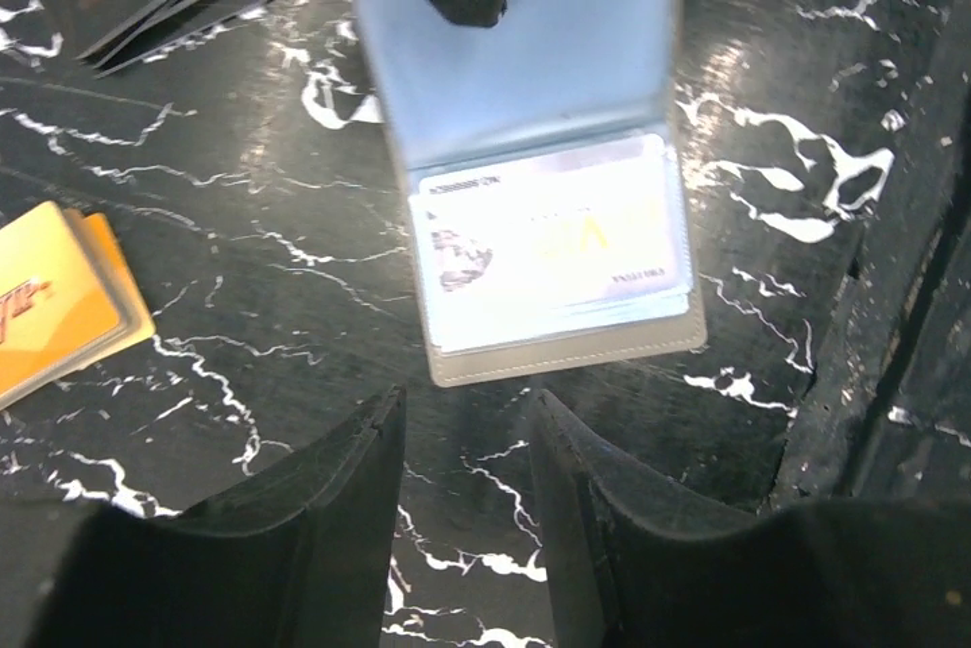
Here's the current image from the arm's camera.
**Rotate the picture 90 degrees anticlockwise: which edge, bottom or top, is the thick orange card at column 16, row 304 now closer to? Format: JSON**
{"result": "bottom"}

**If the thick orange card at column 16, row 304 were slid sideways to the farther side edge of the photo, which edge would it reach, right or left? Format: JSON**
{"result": "right"}

